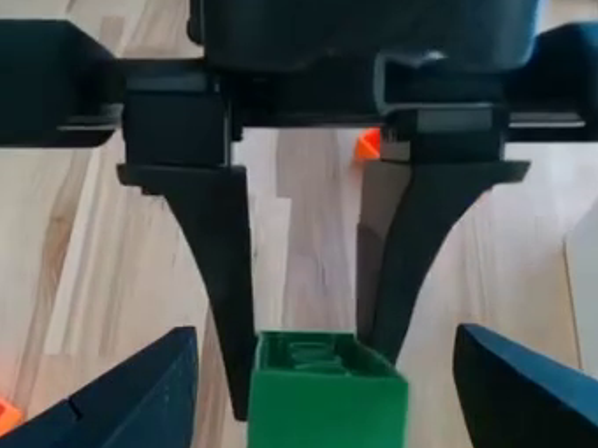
To aim straight at the block, how far up or down in the end effector's frame should the gripper travel?
1.4 cm down
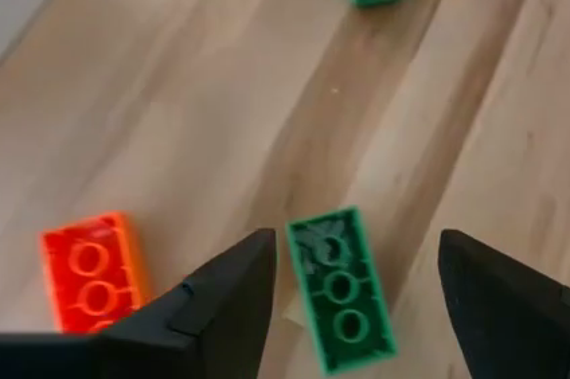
To aim straight at the red block at (92, 272), how far up or down in the end effector's frame should the gripper travel?
A) 4.1 cm down
B) 4.1 cm up
A
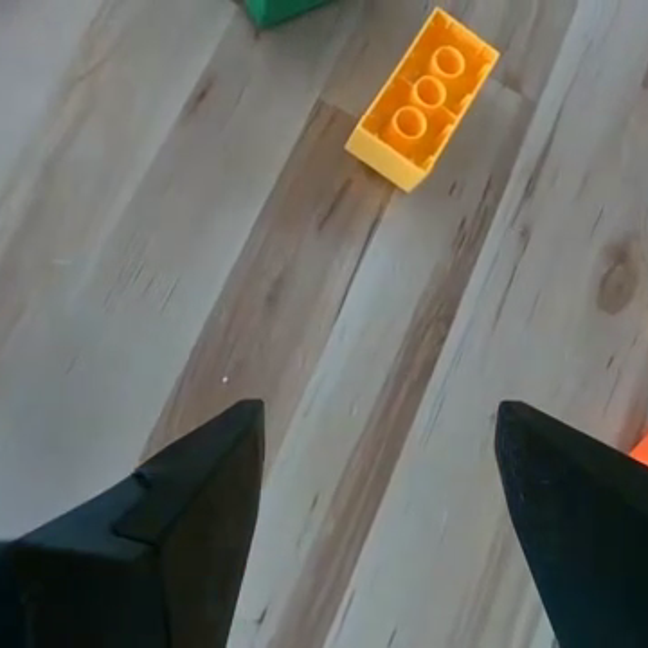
To aim straight at the orange block, how far up or down in the end effector's frame should the gripper travel?
A) 6.2 cm down
B) 6.2 cm up
B
